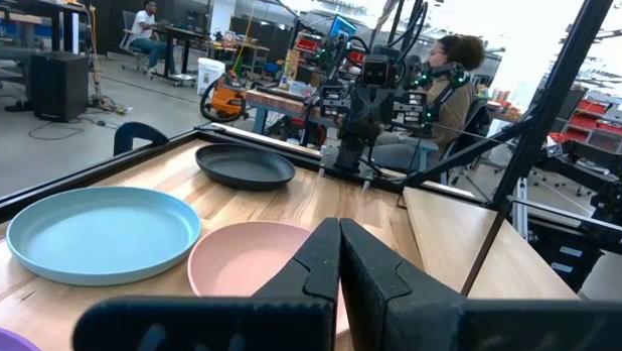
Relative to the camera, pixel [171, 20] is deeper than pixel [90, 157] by 2.22m.
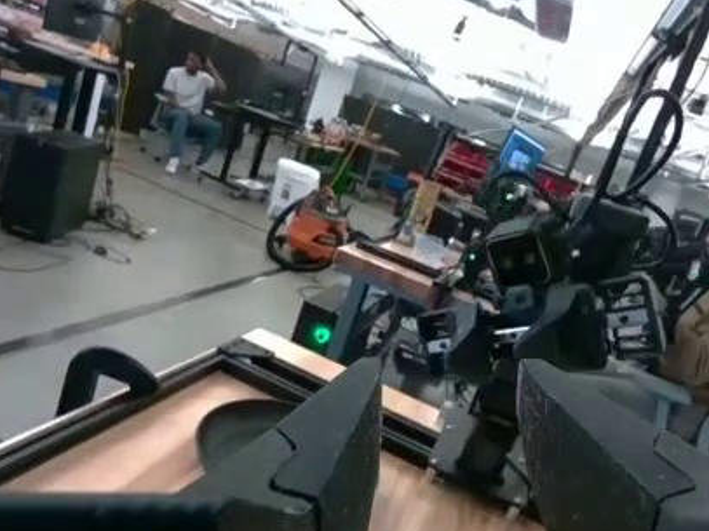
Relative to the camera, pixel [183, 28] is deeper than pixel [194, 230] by 0.93m.
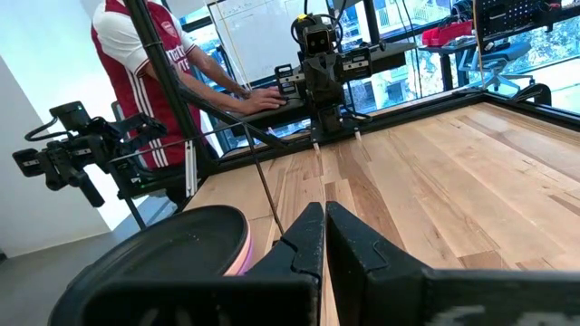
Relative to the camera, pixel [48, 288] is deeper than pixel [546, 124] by 1.54m.
